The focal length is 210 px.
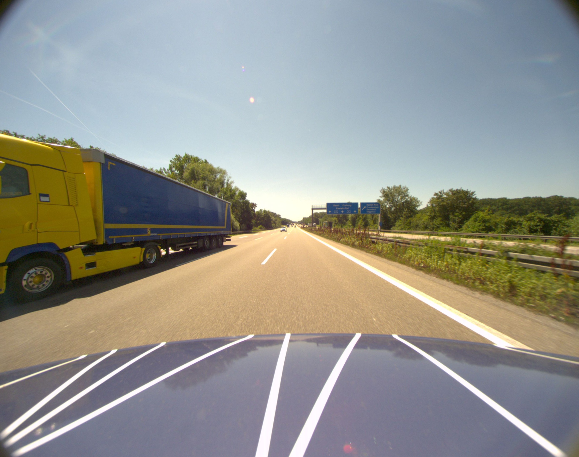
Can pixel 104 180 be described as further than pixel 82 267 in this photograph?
Yes

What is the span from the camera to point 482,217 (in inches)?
1207

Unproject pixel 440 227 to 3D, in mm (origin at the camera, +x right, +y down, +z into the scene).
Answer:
(28999, -168, 39929)

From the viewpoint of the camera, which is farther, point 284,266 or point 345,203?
point 345,203

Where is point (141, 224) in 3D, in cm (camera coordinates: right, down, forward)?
(-583, -17, 818)

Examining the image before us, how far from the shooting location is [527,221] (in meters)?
24.8

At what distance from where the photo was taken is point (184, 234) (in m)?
11.3

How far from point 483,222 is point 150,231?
40.6 meters

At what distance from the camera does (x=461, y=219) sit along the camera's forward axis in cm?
3465

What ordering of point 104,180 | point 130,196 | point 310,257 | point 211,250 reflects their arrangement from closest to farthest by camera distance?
point 104,180 → point 130,196 → point 310,257 → point 211,250

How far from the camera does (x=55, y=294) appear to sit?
518cm

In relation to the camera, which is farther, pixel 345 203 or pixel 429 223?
pixel 345 203

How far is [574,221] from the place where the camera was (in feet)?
69.9

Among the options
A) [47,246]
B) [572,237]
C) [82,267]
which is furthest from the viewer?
[572,237]

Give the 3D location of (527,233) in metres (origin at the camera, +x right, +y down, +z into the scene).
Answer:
(27.33, 0.63, 24.00)

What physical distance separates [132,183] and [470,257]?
1150cm

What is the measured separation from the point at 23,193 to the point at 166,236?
482 cm

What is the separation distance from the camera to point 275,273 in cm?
747

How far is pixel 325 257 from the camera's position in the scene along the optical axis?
412 inches

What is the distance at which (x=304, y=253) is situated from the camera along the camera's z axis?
12.4m

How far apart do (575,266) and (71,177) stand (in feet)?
37.2

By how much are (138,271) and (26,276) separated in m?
4.11

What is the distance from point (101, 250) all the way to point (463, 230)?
4364cm
